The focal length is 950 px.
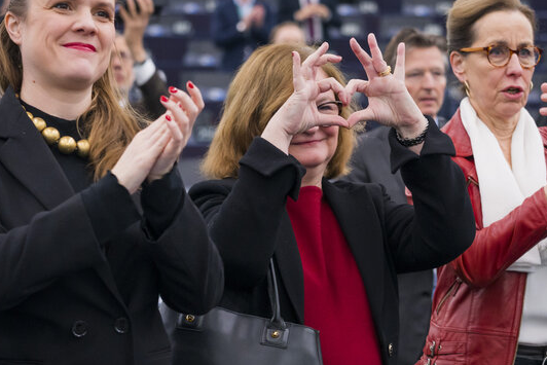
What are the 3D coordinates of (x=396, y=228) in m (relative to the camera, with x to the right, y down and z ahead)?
(0.26, 0.10, 2.02)

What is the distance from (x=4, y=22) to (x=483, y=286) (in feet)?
3.68

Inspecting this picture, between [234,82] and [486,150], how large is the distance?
23.8 inches

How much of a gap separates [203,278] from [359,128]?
2.36 ft

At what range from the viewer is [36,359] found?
149cm

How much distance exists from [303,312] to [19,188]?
61 centimetres

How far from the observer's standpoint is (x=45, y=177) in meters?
1.58

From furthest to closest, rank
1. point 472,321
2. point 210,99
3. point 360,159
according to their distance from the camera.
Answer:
point 210,99 > point 360,159 > point 472,321

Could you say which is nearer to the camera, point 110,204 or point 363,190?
point 110,204

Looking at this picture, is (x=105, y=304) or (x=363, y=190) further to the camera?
(x=363, y=190)

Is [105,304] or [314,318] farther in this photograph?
[314,318]

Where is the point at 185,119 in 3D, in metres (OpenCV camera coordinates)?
(-0.14, -0.10, 1.52)

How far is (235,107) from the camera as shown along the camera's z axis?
2.03m

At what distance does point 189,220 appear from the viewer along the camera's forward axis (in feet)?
5.14

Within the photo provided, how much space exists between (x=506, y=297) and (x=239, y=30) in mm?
6927

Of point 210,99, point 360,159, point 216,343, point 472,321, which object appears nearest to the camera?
point 216,343

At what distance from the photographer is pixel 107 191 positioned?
1435 mm

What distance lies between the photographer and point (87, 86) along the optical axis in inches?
66.7

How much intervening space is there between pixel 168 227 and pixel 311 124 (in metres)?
0.46

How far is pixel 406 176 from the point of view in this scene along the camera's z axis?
191cm

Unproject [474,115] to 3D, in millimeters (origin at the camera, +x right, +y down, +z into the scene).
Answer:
(482, -160, 2257)

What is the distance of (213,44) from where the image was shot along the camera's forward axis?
391 inches

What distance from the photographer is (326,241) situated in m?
1.97
